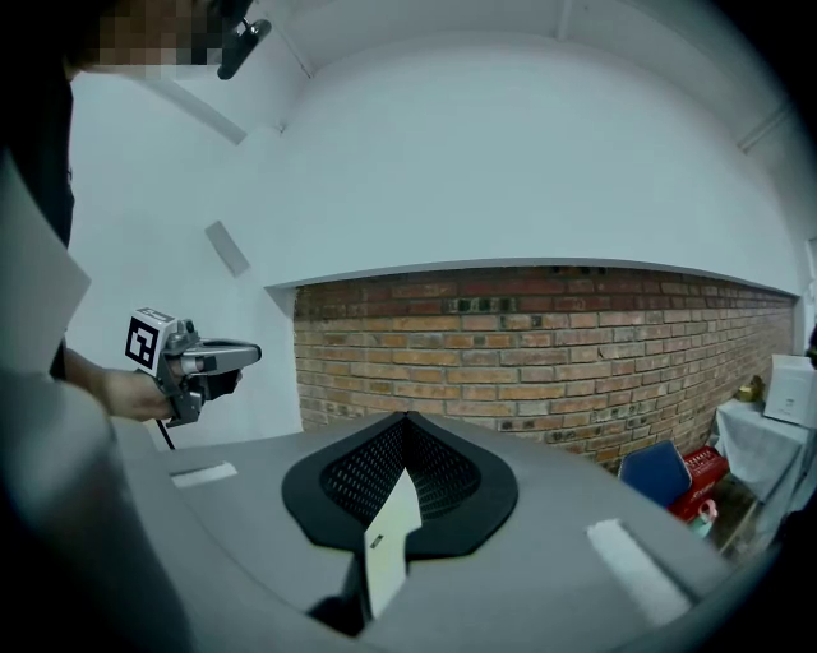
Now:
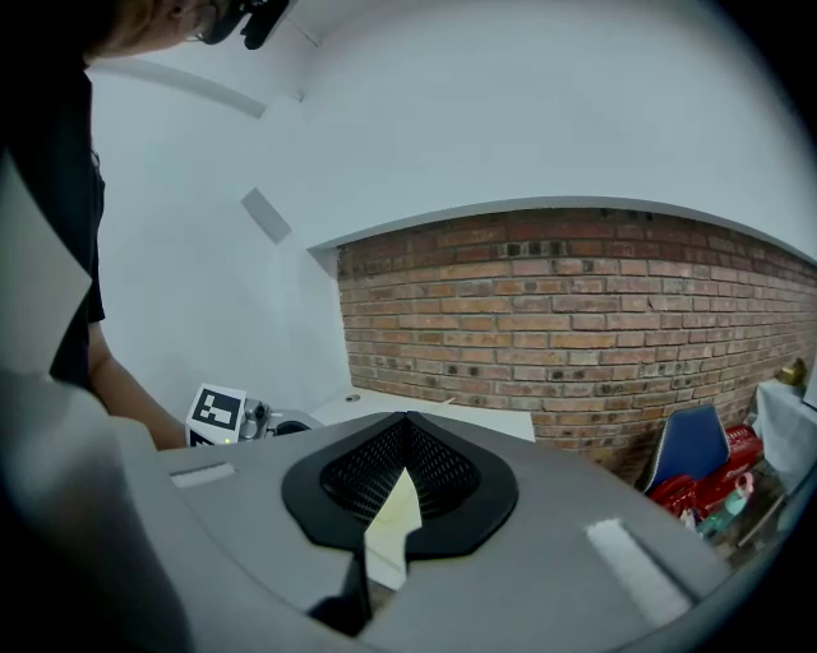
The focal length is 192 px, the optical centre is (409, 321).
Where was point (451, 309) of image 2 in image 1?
[402, 360]
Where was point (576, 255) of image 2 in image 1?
[525, 311]
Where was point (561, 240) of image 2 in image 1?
[510, 296]
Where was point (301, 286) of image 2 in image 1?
[255, 325]
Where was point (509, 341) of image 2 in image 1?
[458, 393]
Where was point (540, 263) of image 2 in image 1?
[489, 318]
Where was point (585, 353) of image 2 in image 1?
[534, 404]
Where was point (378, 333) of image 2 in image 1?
[330, 378]
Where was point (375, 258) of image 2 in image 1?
[332, 303]
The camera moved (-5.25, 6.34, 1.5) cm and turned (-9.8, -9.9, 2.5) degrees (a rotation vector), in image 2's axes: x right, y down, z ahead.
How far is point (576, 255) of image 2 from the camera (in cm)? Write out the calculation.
Same point in image 1: (525, 311)
Lens distortion: too large to triangulate
Estimated depth ≈ 47.3 cm
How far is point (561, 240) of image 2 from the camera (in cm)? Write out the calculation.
Same point in image 1: (510, 296)
Lens distortion: too large to triangulate
Estimated depth ≈ 48.5 cm
